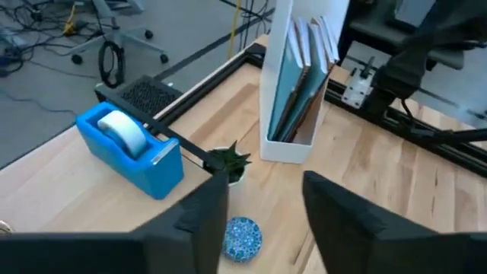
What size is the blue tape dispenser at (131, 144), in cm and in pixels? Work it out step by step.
Real span ~ 12.3 cm
Endpoints: (87, 111), (180, 180)
Apparent span = sqrt((180 - 87)**2 + (180 - 111)**2) = 116 px
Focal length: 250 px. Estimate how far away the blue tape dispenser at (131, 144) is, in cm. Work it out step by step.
Depth = focal length * real span / apparent span = 250 * 12.3 / 116 = 26.5 cm
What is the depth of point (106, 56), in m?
1.64
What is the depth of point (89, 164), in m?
0.28
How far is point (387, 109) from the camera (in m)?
0.62
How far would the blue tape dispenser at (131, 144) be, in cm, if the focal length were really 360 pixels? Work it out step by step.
Depth = focal length * real span / apparent span = 360 * 12.3 / 116 = 38.2 cm
